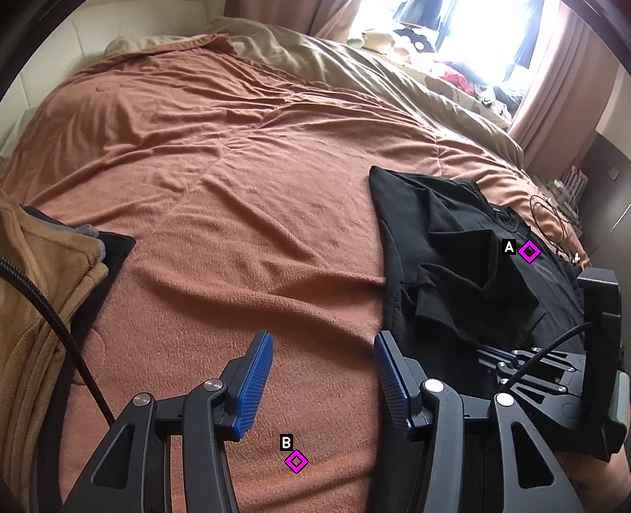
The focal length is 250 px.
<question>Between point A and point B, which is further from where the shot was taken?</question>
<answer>point A</answer>
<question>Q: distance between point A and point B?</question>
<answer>21.9 inches</answer>
